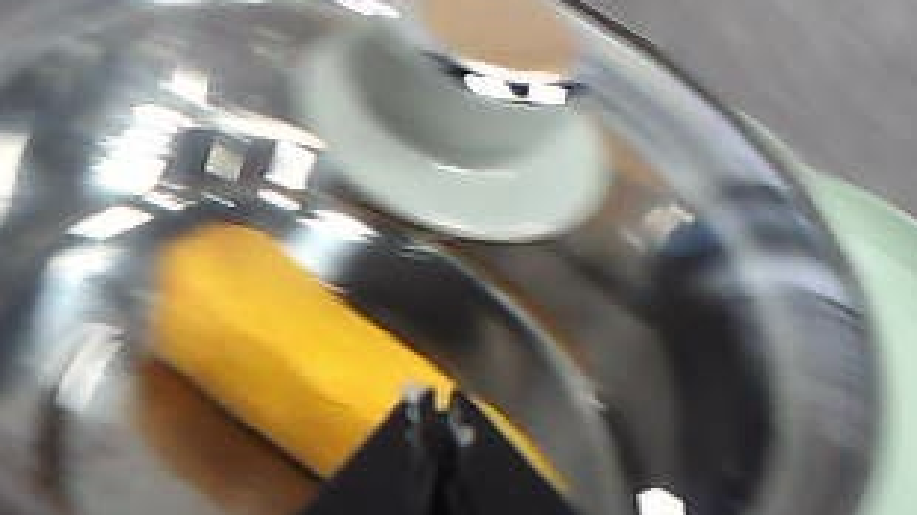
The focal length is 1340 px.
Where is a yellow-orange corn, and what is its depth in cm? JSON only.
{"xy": [282, 341], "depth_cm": 35.7}
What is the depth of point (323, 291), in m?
0.377
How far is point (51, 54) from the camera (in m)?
0.337
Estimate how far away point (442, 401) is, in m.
0.359
